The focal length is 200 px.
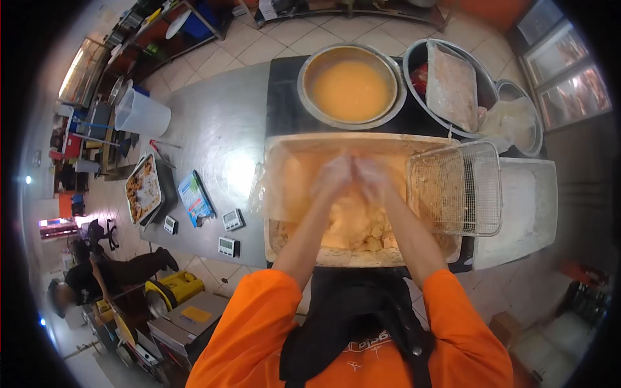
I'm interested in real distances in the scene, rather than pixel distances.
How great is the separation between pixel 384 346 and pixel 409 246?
22.8cm

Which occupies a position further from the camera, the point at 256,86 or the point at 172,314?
the point at 172,314

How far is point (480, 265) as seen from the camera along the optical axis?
17.32 inches

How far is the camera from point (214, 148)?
0.675 metres

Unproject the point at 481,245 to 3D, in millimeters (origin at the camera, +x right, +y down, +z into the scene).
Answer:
(575, 155, 528)

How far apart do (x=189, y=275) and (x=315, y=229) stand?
1.886 m

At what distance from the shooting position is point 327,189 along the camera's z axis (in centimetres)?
44.2

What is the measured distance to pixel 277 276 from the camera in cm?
33.7

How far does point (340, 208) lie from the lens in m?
0.550

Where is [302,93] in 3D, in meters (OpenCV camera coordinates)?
(-0.050, -0.307, 0.503)

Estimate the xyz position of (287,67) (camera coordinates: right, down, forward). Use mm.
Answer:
(-122, -504, 614)

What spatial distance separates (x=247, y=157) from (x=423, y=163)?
59.6 cm

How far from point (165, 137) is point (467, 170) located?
3.921ft

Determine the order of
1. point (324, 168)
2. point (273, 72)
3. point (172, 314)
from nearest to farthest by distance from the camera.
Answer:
point (324, 168) → point (273, 72) → point (172, 314)

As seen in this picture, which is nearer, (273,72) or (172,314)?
(273,72)

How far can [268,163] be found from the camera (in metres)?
0.492

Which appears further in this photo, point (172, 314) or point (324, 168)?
point (172, 314)

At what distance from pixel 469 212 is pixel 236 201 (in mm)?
744

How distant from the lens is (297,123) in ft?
2.090

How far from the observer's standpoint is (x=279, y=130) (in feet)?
2.124

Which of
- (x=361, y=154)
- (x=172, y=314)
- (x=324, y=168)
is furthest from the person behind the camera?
(x=172, y=314)

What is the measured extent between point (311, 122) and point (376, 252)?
45.8cm

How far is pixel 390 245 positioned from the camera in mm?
553
